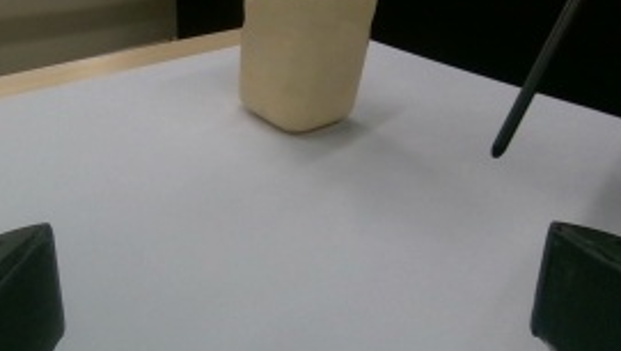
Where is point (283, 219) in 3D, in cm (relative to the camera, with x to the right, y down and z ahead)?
(-1.8, 2.7, 31.1)

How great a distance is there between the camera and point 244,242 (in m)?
0.286

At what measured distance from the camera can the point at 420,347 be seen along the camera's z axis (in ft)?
0.786

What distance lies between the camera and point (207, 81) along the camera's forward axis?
48.6 cm

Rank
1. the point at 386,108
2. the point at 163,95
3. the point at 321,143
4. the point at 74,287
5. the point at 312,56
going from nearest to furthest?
the point at 74,287
the point at 312,56
the point at 321,143
the point at 163,95
the point at 386,108

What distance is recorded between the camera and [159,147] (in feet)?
1.193

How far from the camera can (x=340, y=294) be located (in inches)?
10.30

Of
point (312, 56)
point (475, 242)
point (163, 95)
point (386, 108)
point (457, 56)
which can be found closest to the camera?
point (475, 242)

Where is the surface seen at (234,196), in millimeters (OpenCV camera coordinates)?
(-50, 14, 324)

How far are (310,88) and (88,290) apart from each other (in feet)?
0.743

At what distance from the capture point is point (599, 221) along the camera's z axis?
368 millimetres

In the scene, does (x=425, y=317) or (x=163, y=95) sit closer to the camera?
(x=425, y=317)

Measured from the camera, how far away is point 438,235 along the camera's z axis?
32.3 centimetres

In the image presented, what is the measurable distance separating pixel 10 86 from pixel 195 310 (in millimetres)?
370

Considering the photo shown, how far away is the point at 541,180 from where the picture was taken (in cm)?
40.6

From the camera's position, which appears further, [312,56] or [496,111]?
[496,111]

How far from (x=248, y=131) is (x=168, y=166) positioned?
0.279 ft

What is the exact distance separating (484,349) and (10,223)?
10.31 inches

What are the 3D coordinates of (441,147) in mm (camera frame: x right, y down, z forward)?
(106, -22, 431)

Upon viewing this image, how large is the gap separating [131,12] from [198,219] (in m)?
1.632

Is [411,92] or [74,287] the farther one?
[411,92]

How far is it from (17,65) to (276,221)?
4.845 feet

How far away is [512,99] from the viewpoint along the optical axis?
55.5 centimetres
